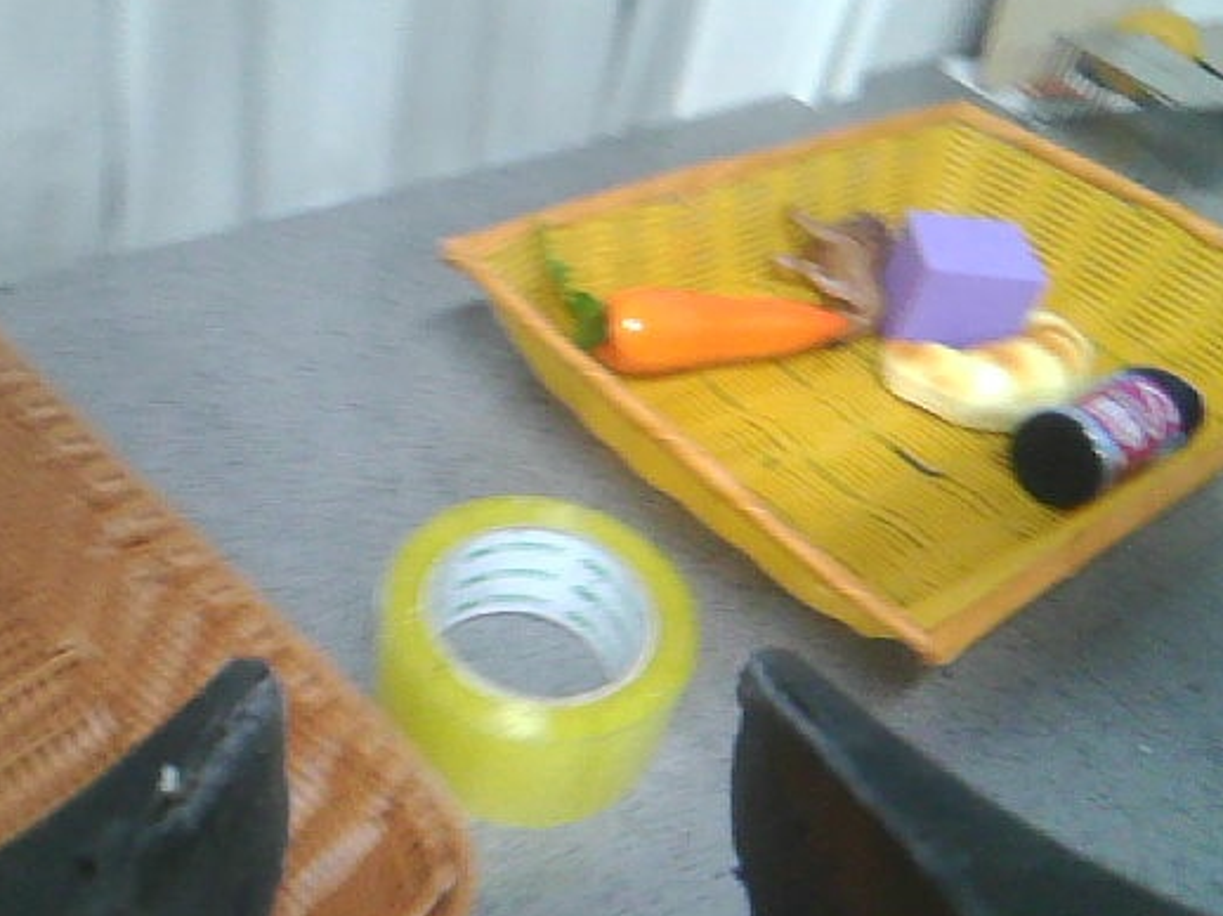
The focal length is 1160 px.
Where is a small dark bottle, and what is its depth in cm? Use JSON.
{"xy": [1103, 433], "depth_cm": 52.2}
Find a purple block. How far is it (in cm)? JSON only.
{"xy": [964, 275], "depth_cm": 57.8}
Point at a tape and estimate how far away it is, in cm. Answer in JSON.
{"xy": [537, 648], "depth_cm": 45.5}
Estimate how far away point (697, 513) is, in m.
0.48
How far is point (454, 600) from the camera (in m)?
0.44
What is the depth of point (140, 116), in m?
0.55
